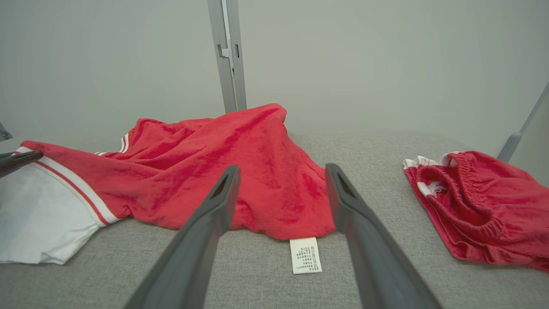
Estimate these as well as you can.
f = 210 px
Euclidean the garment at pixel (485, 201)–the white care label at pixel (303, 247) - 0.200 m
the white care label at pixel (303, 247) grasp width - 0.025 m
